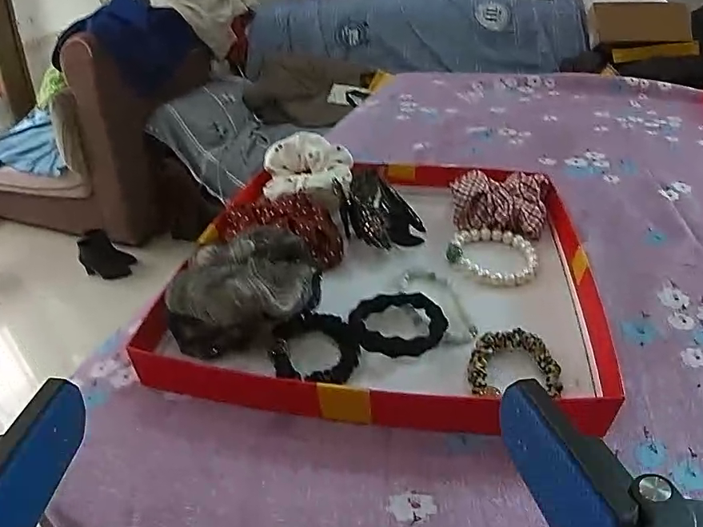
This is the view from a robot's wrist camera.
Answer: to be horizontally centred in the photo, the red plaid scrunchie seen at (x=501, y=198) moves left.
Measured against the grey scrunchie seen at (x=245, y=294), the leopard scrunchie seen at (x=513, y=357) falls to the right in the image.
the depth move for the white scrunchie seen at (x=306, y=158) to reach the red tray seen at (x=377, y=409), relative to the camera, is closer
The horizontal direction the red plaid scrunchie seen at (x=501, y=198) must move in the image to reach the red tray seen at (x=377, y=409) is left.
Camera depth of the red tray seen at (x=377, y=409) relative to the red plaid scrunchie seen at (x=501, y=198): closer.
